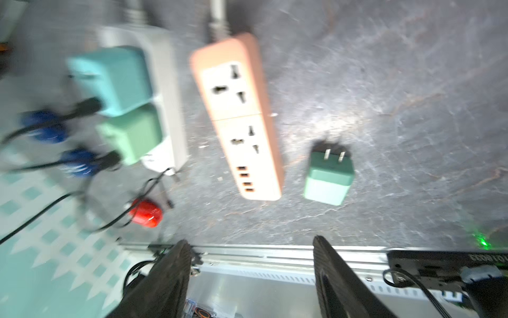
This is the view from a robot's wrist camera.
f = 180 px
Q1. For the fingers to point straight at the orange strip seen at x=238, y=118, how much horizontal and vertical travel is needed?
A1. left 0.5 in and up 1.6 in

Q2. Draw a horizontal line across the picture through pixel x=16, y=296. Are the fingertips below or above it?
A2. above

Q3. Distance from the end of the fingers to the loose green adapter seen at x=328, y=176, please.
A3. approx. 4.6 in

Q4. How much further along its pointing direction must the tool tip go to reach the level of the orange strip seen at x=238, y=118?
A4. approx. 4.0 in

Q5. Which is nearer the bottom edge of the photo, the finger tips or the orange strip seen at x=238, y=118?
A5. the finger tips

